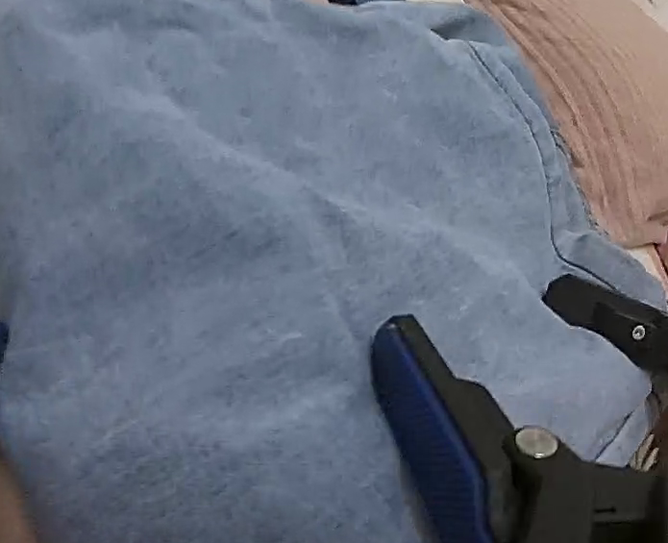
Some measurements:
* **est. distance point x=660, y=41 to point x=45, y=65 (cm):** 59.8
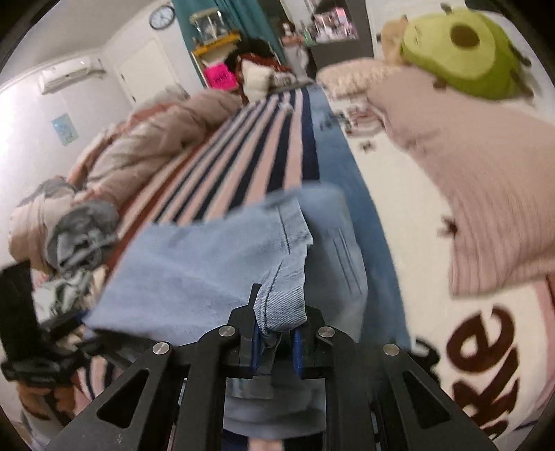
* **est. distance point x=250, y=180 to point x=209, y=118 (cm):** 63.4
